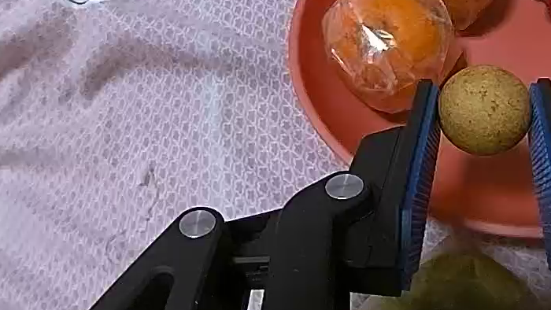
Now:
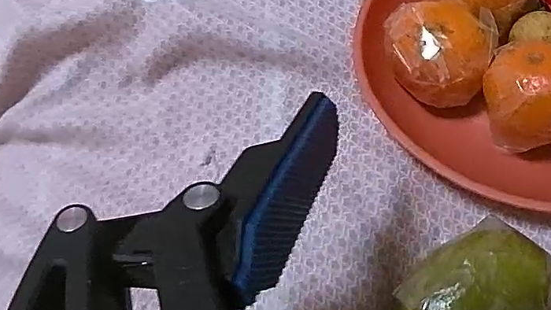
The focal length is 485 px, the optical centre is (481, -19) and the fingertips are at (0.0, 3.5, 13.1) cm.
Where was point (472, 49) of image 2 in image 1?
[422, 46]
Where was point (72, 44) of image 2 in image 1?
[11, 60]
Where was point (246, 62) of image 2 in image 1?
[181, 68]
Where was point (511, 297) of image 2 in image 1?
out of view
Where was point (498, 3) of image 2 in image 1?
out of view
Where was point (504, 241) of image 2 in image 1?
[464, 267]
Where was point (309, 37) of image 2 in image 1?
[246, 35]
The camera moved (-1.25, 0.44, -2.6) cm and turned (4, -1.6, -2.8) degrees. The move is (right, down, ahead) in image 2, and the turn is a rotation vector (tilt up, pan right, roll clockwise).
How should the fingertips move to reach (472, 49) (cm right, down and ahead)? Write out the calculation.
Same point in image 1: (422, 46)
Lens distortion: small
With the camera's turn undone = (422, 46) rotated by (-4, 1.6, 2.8) degrees = (431, 78)
Shift in x = 431 − 472 = -41 px
Pixels from centre = 431 − 481 = -50 px
Depth = (focal length × move right − pixels from centre × move ahead) ÷ shift = (485 × (-1.25) − (-50) × (-2.6)) ÷ (-41) = (-606.25 − 130) ÷ (-41) = -736.25 ÷ (-41) = 18.0 cm
Right of the camera = (x − centre x) × depth ÷ focal length = (472 − 481) × 18.0 ÷ 485 = -0.3 cm
Down from the camera = (y − centre y) × depth ÷ focal length = (49 − (-19)) × 18.0 ÷ 485 = 2.5 cm
Offset = (right, down, depth) − fingertips = (-0.3, 2.5, 18.0) − (0.0, 3.5, 13.1) = (-0.3, -1.0, 4.9) cm
Between the fingers? no
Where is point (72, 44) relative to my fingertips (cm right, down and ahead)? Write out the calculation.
Same point in image 1: (11, 60)
Lens distortion: too large to triangulate
Depth ≈ 15.5 cm
Right of the camera ≈ -17.9 cm
Down from the camera ≈ 2.8 cm
Offset = (right, down, depth) − fingertips = (-17.9, 2.8, 15.5) − (0.0, 3.5, 13.1) = (-17.9, -0.7, 2.4) cm
Between the fingers? no
